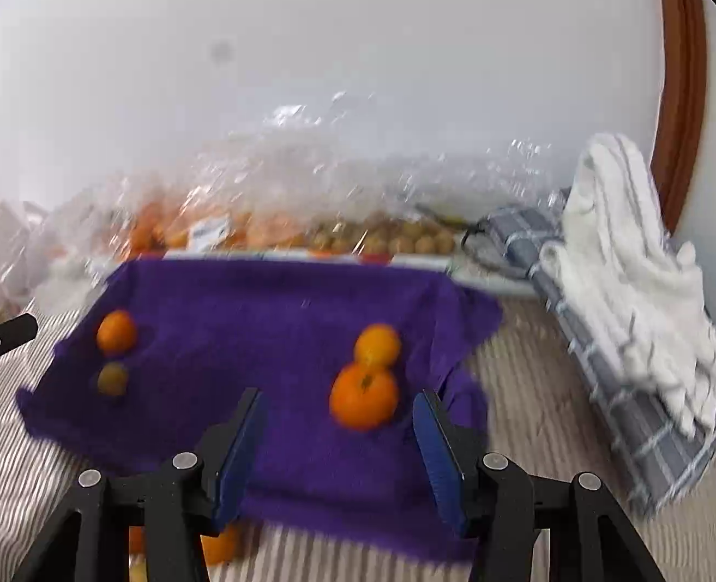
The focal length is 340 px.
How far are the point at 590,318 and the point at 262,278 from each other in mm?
279

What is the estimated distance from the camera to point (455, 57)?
312 millimetres

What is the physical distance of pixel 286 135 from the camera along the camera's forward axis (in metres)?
0.33

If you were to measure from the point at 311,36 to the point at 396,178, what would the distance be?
20.7 centimetres

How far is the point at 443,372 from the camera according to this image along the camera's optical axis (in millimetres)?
206

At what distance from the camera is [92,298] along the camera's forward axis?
1.050ft

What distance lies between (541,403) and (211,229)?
0.37 metres

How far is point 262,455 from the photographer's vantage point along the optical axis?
188 mm

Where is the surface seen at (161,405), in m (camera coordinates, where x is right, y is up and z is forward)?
(-0.148, -0.085, 0.212)

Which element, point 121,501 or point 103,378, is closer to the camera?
point 121,501

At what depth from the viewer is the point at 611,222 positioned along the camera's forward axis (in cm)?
21.6

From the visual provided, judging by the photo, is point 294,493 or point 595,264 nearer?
point 294,493

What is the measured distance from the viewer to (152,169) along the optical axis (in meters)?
0.39

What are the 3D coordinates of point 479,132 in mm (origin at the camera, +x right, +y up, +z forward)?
(149, 194, 360)

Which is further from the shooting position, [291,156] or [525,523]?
[291,156]

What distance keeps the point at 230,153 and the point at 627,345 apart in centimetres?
44.0

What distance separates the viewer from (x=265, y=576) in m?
0.13

